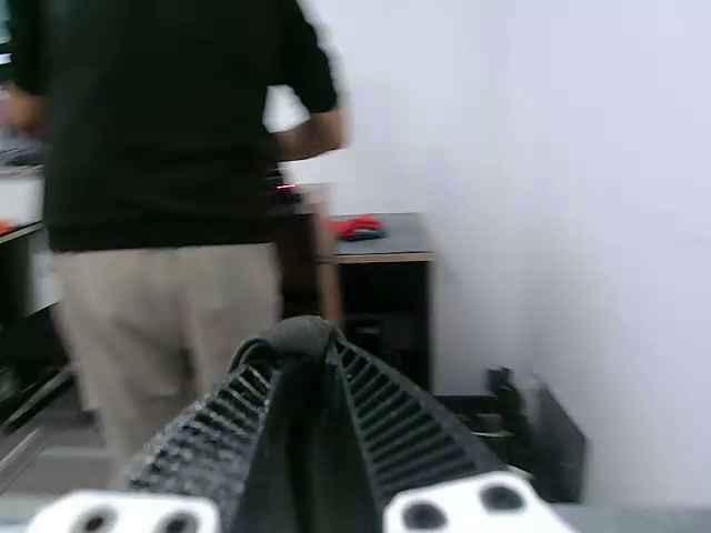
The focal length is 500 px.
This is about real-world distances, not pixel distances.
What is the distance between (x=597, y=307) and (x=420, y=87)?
66.0 cm

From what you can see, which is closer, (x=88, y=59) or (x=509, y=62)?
(x=88, y=59)

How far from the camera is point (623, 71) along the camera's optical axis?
759 mm

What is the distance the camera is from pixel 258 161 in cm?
70.8

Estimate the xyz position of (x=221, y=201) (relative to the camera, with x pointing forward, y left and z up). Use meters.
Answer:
(0.677, 0.171, 0.079)

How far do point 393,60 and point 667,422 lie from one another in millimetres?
946

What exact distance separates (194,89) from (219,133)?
0.060 m

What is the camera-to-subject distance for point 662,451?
0.788m

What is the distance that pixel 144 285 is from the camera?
66.8 cm

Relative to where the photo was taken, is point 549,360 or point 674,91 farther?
point 549,360

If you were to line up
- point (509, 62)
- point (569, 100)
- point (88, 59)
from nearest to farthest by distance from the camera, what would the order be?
point (88, 59), point (569, 100), point (509, 62)

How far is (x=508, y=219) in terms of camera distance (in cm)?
125.5

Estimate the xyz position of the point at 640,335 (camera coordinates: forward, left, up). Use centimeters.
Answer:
(80.4, -46.4, -12.0)

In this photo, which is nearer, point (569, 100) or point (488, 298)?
point (569, 100)

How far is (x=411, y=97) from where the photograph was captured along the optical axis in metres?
1.247

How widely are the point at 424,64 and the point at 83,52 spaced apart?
32.70 inches

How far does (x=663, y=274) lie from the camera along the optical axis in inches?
28.74

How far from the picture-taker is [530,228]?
1148mm

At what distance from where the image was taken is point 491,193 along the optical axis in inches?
49.14

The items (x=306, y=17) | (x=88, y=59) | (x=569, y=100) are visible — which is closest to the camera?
(x=88, y=59)

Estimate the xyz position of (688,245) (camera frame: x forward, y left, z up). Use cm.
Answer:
(67.3, -45.2, 1.9)

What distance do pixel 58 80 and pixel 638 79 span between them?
2.556 ft

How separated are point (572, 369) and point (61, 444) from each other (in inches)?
61.55
